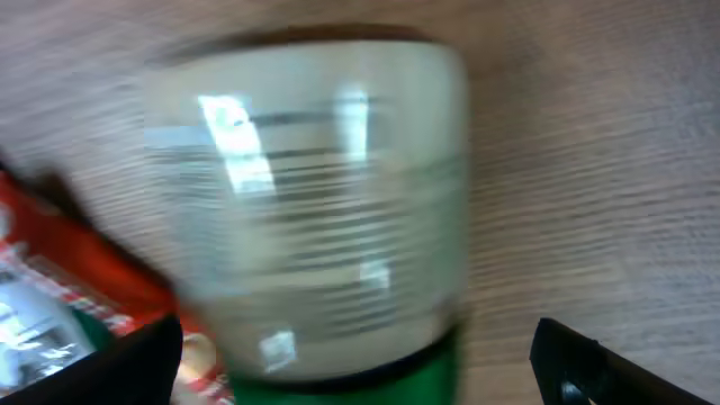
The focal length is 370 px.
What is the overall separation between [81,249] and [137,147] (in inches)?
1.69

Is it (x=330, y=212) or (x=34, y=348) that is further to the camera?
(x=34, y=348)

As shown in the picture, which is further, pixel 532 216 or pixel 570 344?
pixel 532 216

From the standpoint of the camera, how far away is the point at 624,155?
0.376 ft

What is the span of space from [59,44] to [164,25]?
0.133ft

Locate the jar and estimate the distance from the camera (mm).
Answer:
(316, 203), 121 mm

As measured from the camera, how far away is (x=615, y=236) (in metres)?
0.121

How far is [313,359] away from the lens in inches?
5.40

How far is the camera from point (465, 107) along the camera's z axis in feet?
0.382

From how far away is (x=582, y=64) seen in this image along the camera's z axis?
0.360 ft

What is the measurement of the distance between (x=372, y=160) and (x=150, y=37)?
0.086 m

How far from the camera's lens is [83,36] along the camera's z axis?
0.124 meters

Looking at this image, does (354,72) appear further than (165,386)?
Yes

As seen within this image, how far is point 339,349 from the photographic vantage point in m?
0.135

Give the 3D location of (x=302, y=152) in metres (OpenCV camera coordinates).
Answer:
(-0.018, -0.016, 0.117)

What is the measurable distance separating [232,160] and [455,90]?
76 mm

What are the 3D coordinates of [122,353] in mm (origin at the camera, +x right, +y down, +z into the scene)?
(-47, 30, 72)

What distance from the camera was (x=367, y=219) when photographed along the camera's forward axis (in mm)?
122
